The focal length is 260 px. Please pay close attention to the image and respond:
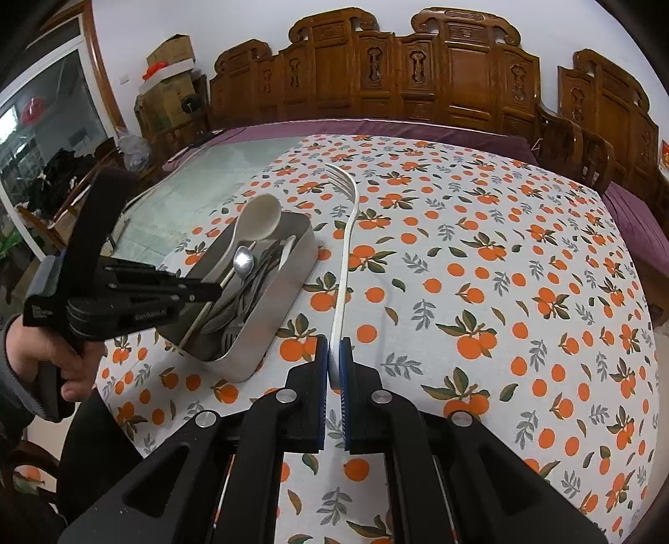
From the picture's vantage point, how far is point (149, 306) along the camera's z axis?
0.434 ft

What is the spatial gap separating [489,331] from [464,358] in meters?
0.044

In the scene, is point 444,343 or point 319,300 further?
point 319,300

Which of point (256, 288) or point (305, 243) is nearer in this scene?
point (305, 243)

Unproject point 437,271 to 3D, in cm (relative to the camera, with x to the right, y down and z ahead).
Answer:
(12.4, -1.3, 29.0)

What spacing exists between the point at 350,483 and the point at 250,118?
1888 millimetres

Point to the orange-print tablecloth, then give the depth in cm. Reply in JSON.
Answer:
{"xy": [502, 272], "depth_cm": 27.1}

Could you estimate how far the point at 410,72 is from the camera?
0.880 m

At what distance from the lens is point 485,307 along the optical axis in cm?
24.7

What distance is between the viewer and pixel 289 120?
1.324 meters

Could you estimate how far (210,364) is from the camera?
0.671 ft

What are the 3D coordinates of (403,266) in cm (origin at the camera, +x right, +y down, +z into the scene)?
(8.6, -1.9, 30.4)

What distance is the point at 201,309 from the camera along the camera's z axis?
297 mm

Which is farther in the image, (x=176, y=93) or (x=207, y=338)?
(x=176, y=93)

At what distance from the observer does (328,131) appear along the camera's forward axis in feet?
3.362

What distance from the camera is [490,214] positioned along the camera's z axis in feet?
1.129

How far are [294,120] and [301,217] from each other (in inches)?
51.57

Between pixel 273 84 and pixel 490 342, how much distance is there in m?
1.705
